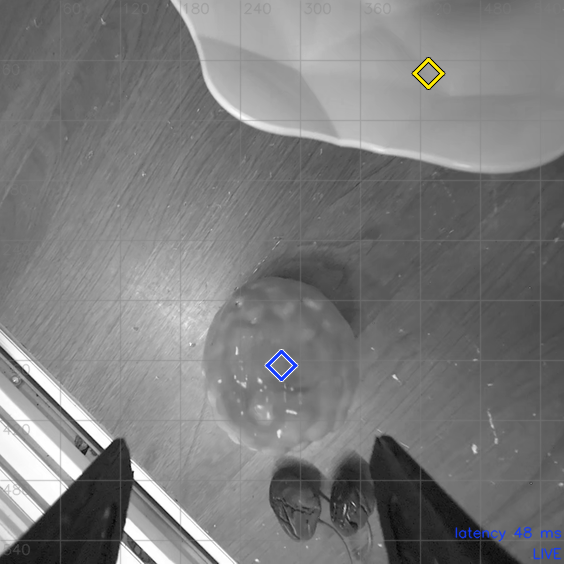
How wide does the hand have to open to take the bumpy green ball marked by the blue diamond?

7.1 centimetres

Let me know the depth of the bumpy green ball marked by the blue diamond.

12.7 centimetres

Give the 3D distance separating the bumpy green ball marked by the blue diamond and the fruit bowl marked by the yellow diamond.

14.0 centimetres

